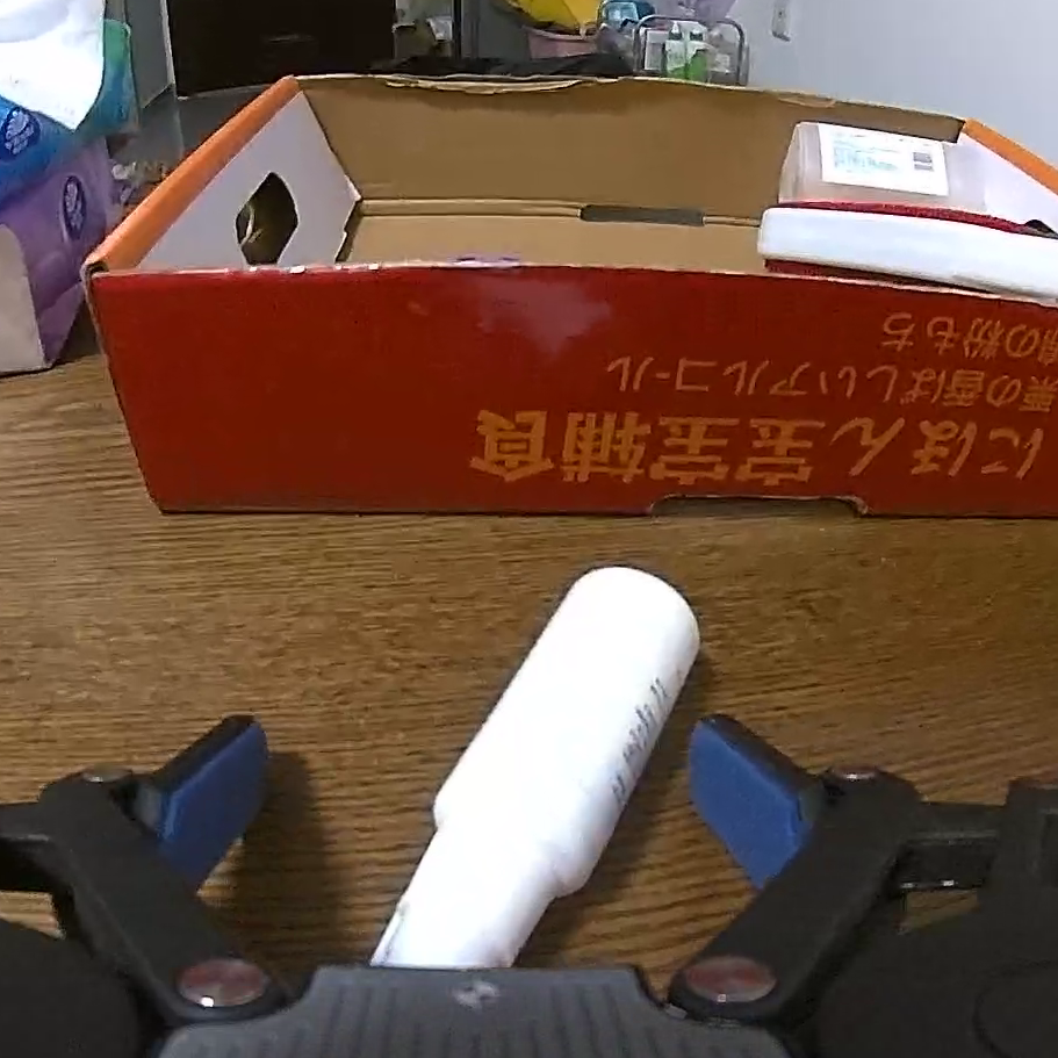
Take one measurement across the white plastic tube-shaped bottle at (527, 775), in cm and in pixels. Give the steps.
Actual span ≈ 2.8 cm
Opposite edges: (467, 745), (618, 821)
Span in pixels = √((618 − 467)² + (821 − 745)²) = 169 px
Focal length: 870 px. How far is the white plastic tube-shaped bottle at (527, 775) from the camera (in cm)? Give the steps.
Distance from the camera = focal length × actual span ÷ span in pixels = 870 × 2.8 ÷ 169 = 14.4 cm
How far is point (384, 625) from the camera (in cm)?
19.4
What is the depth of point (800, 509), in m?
0.223
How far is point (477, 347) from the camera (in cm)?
18.8
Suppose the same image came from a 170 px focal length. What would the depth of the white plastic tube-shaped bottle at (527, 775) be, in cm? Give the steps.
Distance from the camera = focal length × actual span ÷ span in pixels = 170 × 2.8 ÷ 169 = 2.8 cm
